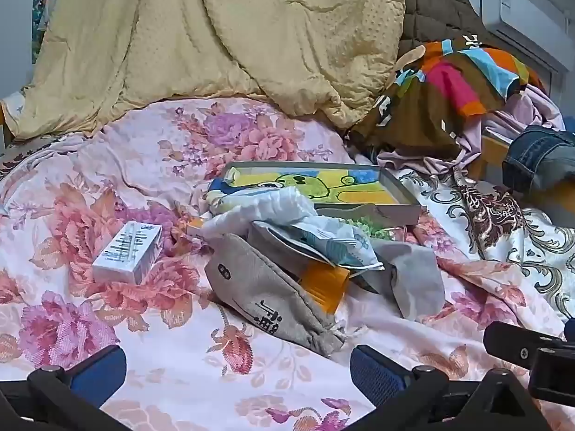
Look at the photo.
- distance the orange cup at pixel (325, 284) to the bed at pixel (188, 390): 17.9 centimetres.
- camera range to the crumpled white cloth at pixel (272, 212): 33.6 centimetres.
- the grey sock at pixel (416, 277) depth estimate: 34.3 centimetres.
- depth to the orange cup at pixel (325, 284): 35.1 centimetres.
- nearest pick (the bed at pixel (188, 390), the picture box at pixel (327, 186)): The bed.
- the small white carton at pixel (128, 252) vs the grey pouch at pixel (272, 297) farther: The small white carton.
